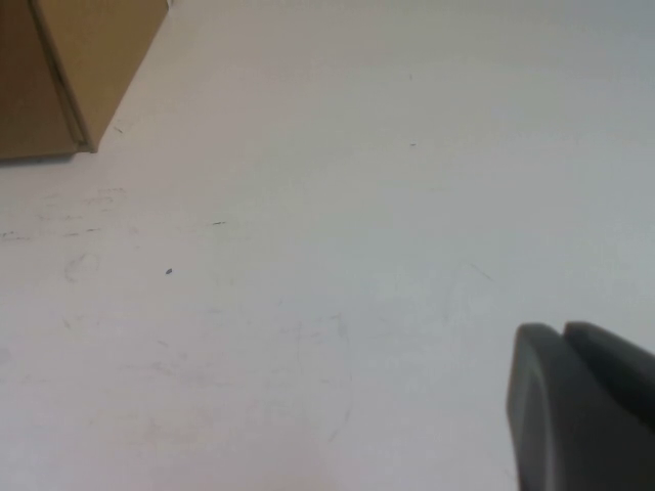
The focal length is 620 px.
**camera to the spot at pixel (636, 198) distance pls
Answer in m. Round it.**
0.35

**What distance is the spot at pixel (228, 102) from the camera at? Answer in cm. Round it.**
50

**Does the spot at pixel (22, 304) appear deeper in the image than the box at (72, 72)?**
nope

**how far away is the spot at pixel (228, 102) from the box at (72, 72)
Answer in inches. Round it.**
5

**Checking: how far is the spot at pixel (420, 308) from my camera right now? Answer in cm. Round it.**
30

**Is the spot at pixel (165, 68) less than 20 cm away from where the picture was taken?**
nope

